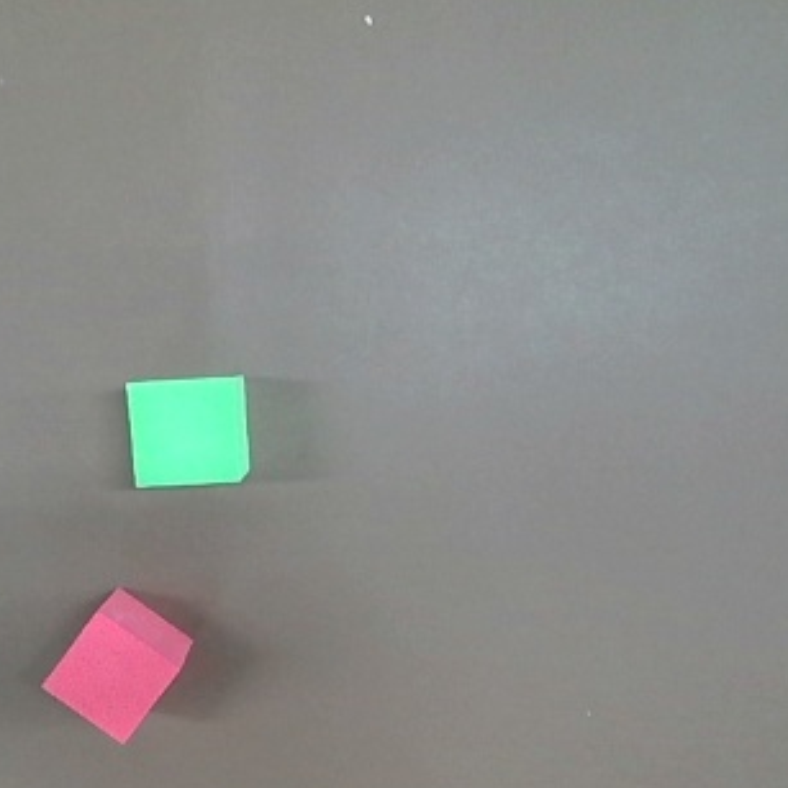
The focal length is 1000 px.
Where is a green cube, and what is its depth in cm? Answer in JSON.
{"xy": [188, 422], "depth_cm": 56.3}
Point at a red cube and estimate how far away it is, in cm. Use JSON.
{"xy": [127, 658], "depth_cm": 58.4}
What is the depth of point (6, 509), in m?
0.631
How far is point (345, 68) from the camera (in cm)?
58.5
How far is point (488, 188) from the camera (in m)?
0.596
